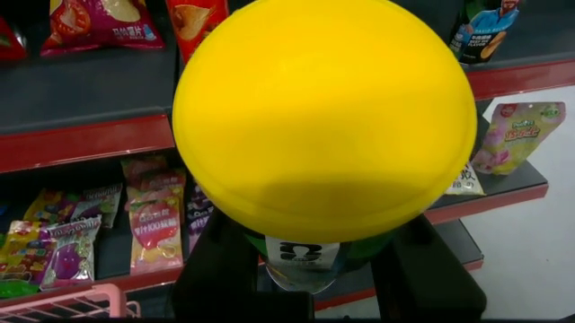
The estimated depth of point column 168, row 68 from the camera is 39.1 centimetres.
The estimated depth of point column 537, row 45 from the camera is 42.4 centimetres.
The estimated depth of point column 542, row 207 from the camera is 138.3 centimetres.
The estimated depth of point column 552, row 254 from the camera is 125.6 centimetres.
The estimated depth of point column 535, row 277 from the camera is 119.3 centimetres.
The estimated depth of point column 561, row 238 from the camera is 130.2 centimetres.
